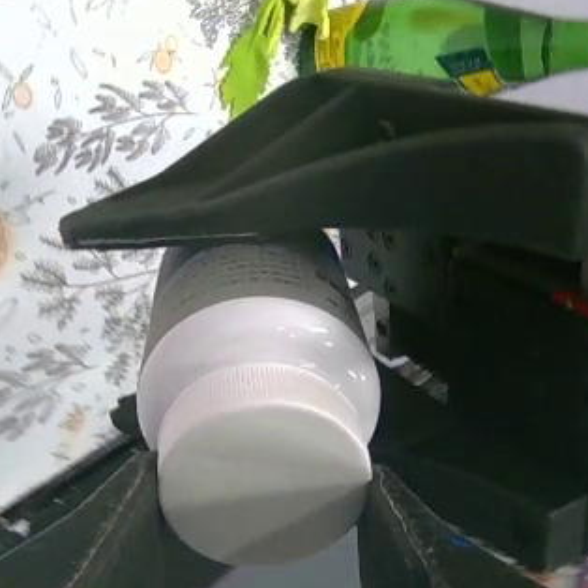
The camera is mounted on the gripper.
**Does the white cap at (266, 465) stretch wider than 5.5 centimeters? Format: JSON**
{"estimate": false}

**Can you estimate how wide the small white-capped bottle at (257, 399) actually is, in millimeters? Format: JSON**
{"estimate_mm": 48}

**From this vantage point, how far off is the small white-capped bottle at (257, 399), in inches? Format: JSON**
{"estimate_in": 4.8}

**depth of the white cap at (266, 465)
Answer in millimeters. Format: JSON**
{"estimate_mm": 128}

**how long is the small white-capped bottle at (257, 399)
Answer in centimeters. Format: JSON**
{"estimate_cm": 6.8}

